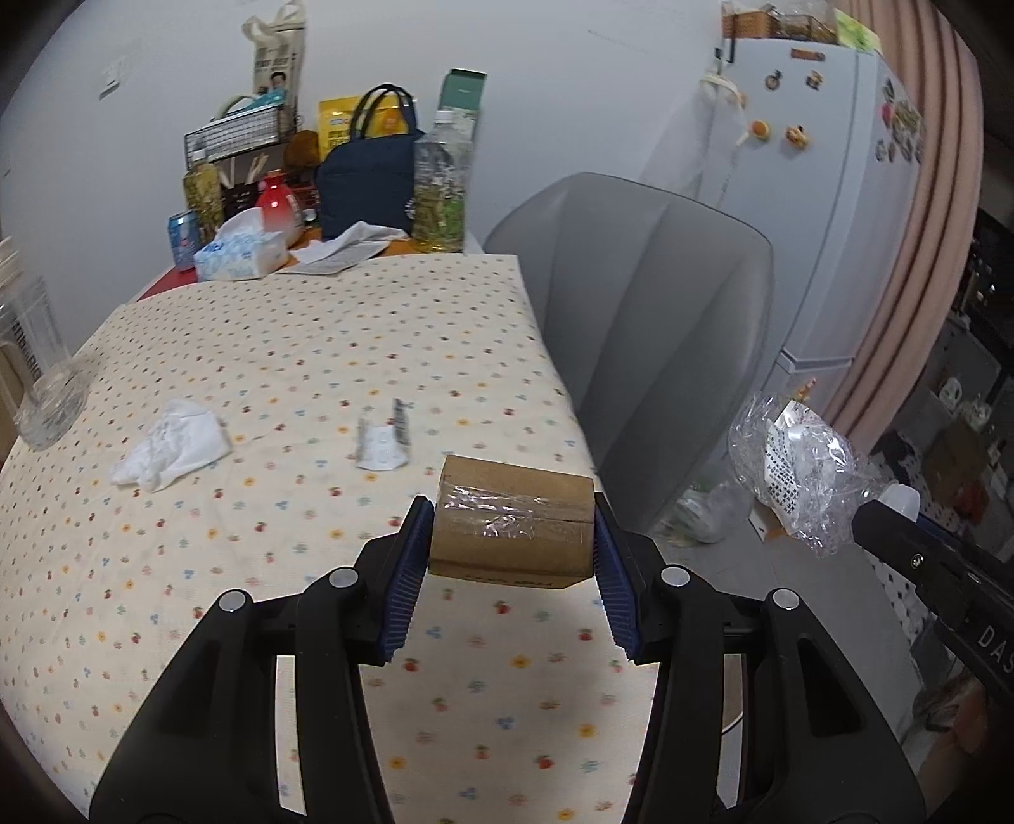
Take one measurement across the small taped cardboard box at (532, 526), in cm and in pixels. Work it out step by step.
True span ≈ 4.4 cm
Opposite edges: (435, 514), (593, 535)
Apparent span = √((593 - 435)² + (535 - 514)²) = 159 px
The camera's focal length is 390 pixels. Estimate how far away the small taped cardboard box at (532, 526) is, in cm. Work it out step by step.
Distance from the camera = focal length · true span / apparent span = 390 · 4.4 / 159 = 10.8 cm
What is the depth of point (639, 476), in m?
0.522
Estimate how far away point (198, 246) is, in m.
0.518
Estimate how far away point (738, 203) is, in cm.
83.2
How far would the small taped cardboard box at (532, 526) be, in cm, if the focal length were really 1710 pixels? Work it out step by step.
Distance from the camera = focal length · true span / apparent span = 1710 · 4.4 / 159 = 47.3 cm
